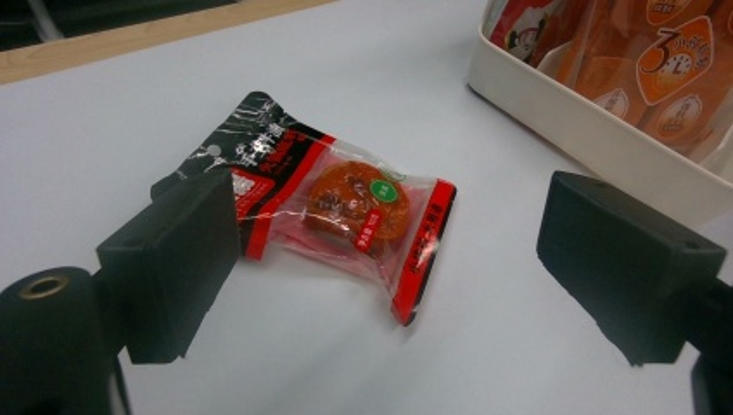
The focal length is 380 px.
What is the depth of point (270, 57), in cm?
32.5
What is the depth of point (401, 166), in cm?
26.7
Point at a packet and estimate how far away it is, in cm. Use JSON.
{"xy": [327, 203], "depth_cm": 21.1}
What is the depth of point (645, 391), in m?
0.19
